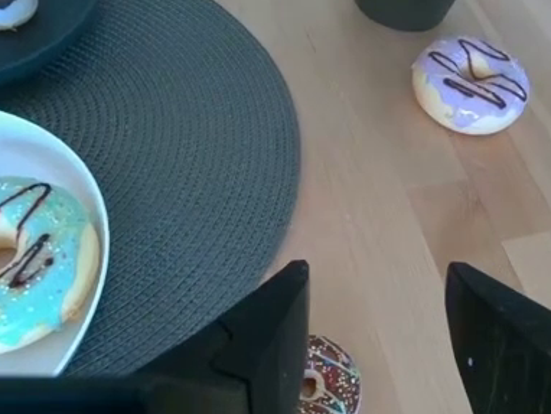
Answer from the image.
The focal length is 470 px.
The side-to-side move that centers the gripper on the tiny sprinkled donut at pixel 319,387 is 1.9 centimeters to the left.
